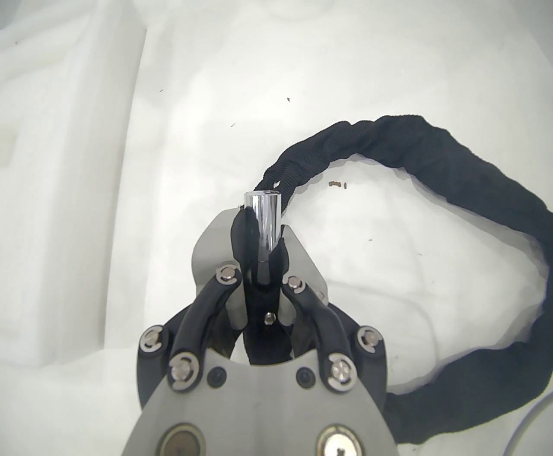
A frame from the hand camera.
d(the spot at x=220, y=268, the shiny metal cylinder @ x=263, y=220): 32 mm
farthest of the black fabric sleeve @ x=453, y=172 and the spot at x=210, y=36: the spot at x=210, y=36
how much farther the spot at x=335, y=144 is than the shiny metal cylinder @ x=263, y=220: 28 mm
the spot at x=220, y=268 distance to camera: 83 mm
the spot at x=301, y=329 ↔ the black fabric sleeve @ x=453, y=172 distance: 130 mm
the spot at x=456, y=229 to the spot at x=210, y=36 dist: 247 mm
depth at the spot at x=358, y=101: 146 mm
